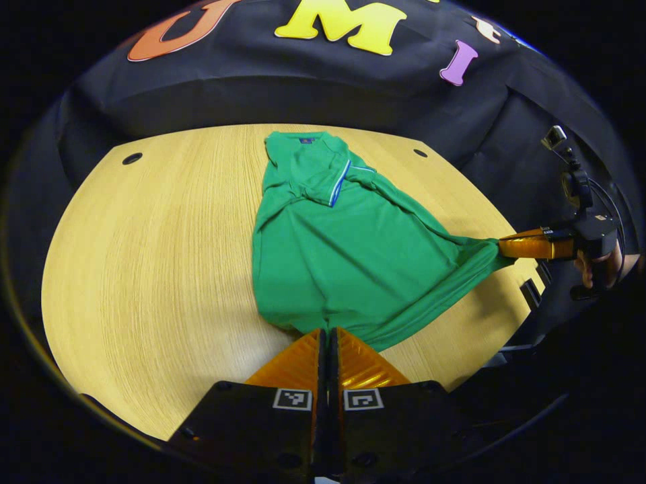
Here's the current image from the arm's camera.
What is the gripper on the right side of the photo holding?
Part of the green fabric
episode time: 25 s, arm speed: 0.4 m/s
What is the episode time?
25 s
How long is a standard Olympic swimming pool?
A standard Olympic swimming pool is 50 metres long.
Give me the depth of point (418, 231).
0.31 metres
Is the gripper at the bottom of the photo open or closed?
The gripper looks closed, with its two fingers together.
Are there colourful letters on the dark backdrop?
Yes, there are.
depth of point (492, 305)
0.26 metres
Given point (261, 230) and the wooden table at (171, 269), return the one closer to the camera.
the wooden table at (171, 269)
